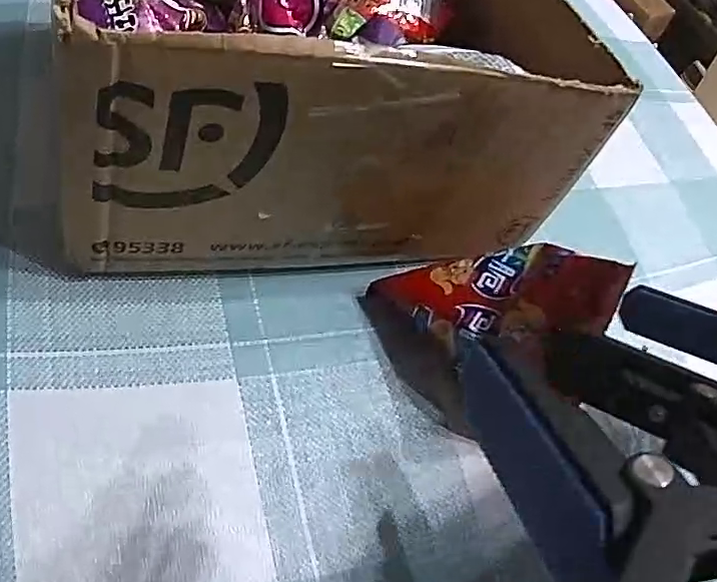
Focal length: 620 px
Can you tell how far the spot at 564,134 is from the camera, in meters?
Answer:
0.239 meters
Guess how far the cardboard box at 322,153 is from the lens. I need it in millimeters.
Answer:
207 millimeters
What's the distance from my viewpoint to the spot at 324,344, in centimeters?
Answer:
26.8 centimeters
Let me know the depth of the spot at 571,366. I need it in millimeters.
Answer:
229 millimeters
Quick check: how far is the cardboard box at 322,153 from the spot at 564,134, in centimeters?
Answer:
10.4 centimeters
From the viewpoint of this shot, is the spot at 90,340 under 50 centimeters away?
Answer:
yes
